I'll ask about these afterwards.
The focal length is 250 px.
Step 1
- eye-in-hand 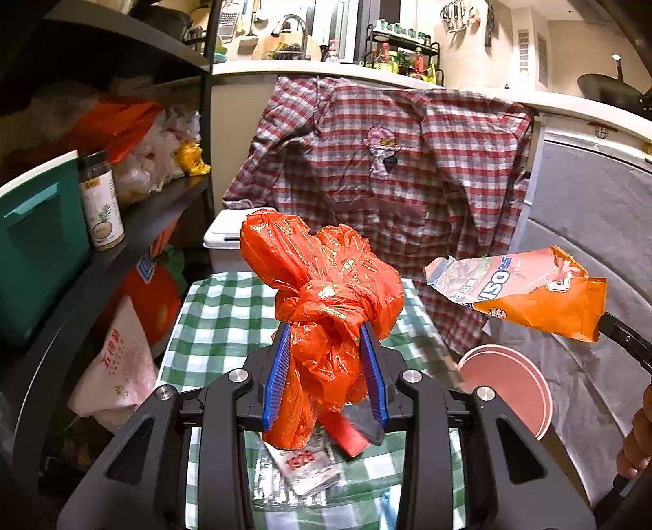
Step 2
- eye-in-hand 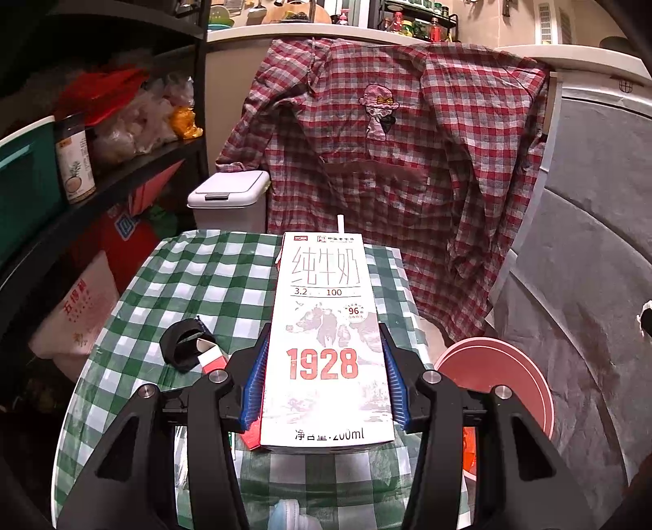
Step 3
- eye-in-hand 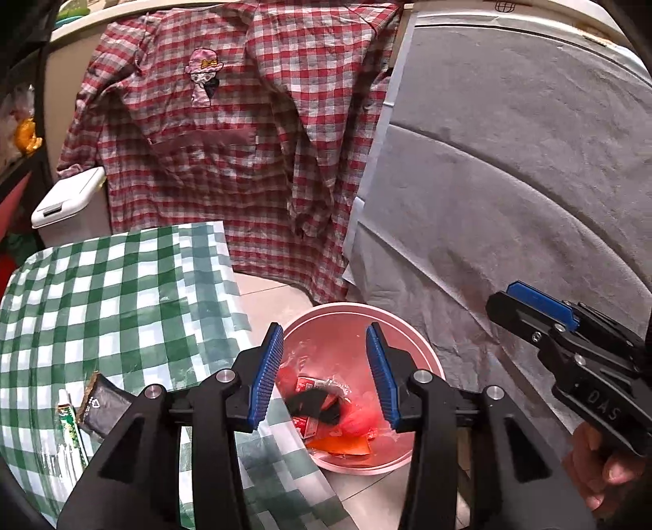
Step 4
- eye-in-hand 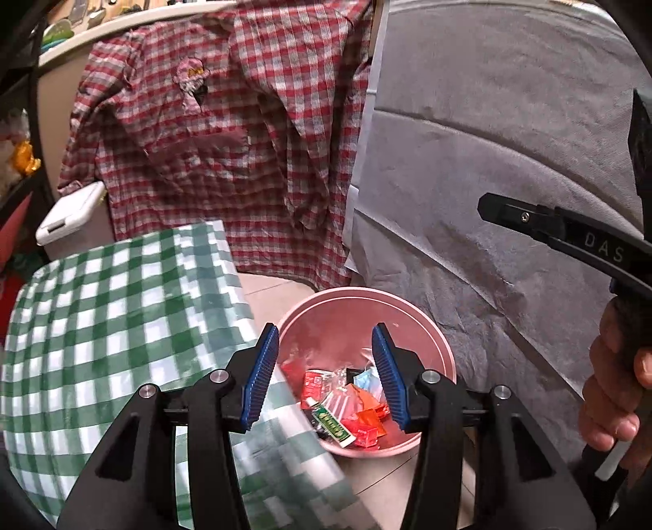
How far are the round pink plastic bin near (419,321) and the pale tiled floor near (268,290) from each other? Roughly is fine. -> It comes to 49 cm.
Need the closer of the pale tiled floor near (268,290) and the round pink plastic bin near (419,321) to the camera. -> It looks like the round pink plastic bin is nearer.
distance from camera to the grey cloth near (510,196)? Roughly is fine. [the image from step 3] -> I'd say 22 cm.
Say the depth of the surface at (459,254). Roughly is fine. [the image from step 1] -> Roughly 60 cm from the viewpoint.
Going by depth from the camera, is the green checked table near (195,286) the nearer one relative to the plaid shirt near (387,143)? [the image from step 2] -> Yep.
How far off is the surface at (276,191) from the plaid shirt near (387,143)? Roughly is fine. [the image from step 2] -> Estimated: 36 cm.
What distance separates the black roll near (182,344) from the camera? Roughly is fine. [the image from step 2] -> Around 23 cm.
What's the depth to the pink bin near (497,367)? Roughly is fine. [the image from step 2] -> That's 35 cm.
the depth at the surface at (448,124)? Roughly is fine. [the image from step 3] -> Looks like 27 cm.
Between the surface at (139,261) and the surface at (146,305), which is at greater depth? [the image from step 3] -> The more distant is the surface at (139,261).
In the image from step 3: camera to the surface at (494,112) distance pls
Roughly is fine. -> The camera is 21 cm from the surface at (494,112).
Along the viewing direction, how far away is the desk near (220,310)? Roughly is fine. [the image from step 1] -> Maybe 42 cm.
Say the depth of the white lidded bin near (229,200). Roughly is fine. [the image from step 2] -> That's 56 cm.
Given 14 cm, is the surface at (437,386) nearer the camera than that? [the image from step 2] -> Yep.
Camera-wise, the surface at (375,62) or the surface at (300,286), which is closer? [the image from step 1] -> The surface at (300,286) sits closer.
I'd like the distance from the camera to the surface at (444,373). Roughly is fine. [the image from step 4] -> The camera is 30 cm from the surface at (444,373).
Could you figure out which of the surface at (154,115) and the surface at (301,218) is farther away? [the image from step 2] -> Looks like the surface at (301,218).
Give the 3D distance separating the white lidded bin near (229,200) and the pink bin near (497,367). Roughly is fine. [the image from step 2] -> About 67 cm.
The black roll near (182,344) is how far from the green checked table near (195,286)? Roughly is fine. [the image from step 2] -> Looks like 14 cm.
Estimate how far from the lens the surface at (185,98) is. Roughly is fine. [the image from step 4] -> Somewhere near 43 cm.
